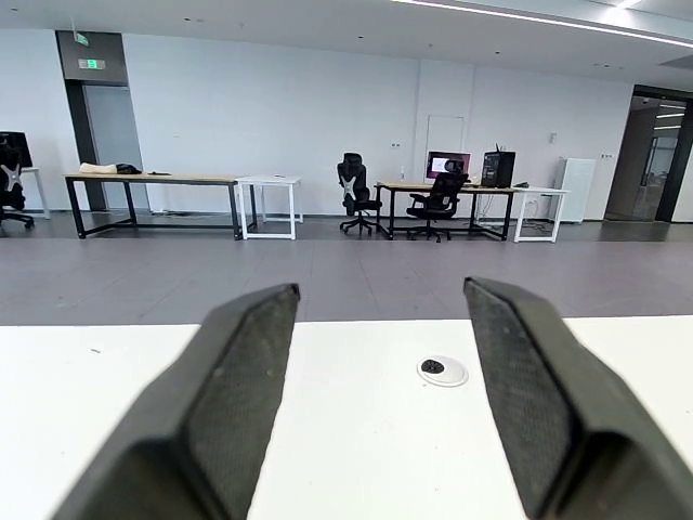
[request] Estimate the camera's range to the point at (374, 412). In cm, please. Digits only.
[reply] 32.0
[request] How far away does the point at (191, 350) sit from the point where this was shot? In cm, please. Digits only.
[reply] 6.3
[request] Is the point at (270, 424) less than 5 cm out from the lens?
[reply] no
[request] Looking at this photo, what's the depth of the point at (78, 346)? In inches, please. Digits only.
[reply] 15.6
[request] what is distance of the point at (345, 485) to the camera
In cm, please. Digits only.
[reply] 24.7
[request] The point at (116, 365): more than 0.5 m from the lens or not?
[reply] no
